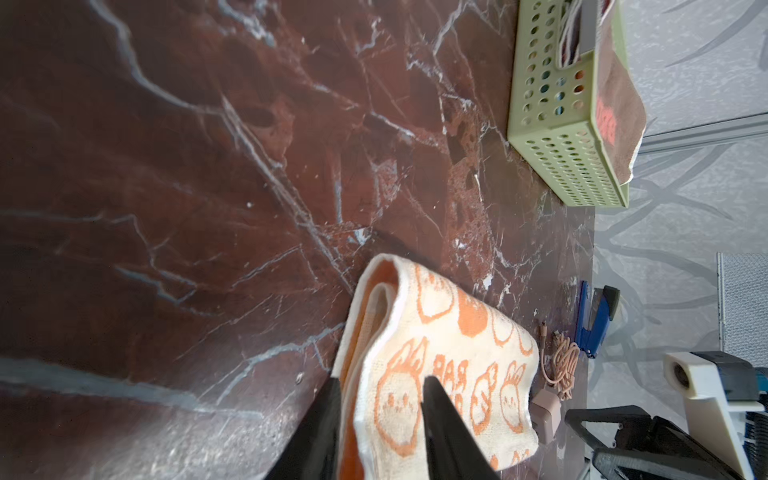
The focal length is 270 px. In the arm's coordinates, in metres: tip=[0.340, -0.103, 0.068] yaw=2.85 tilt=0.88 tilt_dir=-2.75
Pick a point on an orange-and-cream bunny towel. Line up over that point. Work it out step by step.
Orange-and-cream bunny towel: at (420, 331)
Where the gripper would land: (298, 350)
Gap right in the picture: about 0.069 m
Gap up in the picture: about 0.001 m
Picture right, in the arm's axes = (cos(yaw), sin(yaw)) = (cos(2.85), sin(2.85)) = (-0.958, 0.287)
Picture up, in the arm's axes = (-sin(yaw), cos(yaw)) = (-0.287, -0.958)
Move = gap right * picture right + gap up * picture up = 0.069 * (-0.958, 0.287) + 0.001 * (-0.287, -0.958) = (-0.066, 0.019) m
Target = tip + move = (0.340, -0.103) + (-0.066, 0.019) = (0.274, -0.084) m
Distance to move = sqrt((-0.066)^2 + 0.019^2) = 0.069 m
Already lined up (within 0.02 m)? 0.069 >= 0.02, so no
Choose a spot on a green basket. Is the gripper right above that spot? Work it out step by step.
Green basket: at (553, 134)
Where the gripper would land: (298, 350)
Gap right in the picture: about 0.250 m
Gap up in the picture: about 0.159 m
Picture right, in the arm's axes = (cos(yaw), sin(yaw)) = (cos(2.85), sin(2.85)) = (-0.958, 0.287)
Picture up, in the arm's axes = (-sin(yaw), cos(yaw)) = (-0.287, -0.958)
Move = gap right * picture right + gap up * picture up = 0.250 * (-0.958, 0.287) + 0.159 * (-0.287, -0.958) = (-0.285, -0.081) m
Target = tip + move = (0.340, -0.103) + (-0.285, -0.081) = (0.055, -0.184) m
Distance to move = sqrt((-0.285)^2 + (-0.081)^2) = 0.296 m
Lined up (within 0.02 m)? 0.296 >= 0.02, so no
